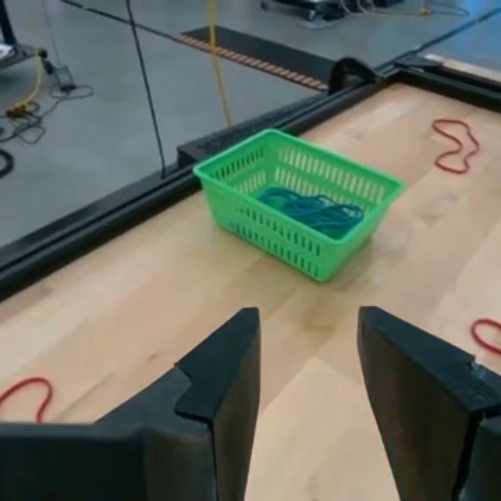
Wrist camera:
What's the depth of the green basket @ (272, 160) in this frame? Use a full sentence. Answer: From where the picture was taken, the green basket is about 461 millimeters away.
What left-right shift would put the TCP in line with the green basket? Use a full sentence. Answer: The sideways correction needed to align the end effector with the green basket is 5 millimeters left.
